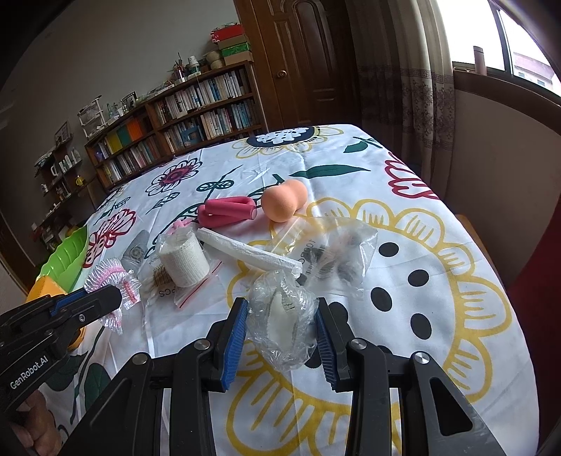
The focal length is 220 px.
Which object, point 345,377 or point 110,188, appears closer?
point 345,377

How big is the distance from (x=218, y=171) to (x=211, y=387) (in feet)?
1.234

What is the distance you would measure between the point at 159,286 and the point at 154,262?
0.032 m

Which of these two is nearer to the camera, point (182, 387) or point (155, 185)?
point (182, 387)

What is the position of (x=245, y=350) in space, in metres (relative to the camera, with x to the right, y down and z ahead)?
(-0.026, 0.074, 0.140)

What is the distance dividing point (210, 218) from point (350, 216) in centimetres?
15.7

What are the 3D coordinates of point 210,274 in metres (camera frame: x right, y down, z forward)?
(-0.069, 0.026, 0.198)

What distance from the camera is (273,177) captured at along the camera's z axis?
1.005ft

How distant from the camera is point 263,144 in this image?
42.5 centimetres

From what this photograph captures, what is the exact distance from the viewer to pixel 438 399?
46mm

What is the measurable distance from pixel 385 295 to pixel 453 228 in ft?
0.383

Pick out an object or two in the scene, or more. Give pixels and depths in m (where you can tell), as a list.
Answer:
- long white roll [245,251]: 0.187 m
- clear plastic bag [282,316]
- pink foam roller [226,212]: 0.229 m
- orange sponge [284,203]: 0.209 m
- bagged white bandage roll [184,260]: 0.164 m

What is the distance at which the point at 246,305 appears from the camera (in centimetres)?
11.6

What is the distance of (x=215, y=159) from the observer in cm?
42.6

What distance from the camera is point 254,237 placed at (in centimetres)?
22.1

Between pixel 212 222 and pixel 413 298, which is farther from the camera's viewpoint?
pixel 212 222

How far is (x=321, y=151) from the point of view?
13.58 inches

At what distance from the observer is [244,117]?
1.370 m
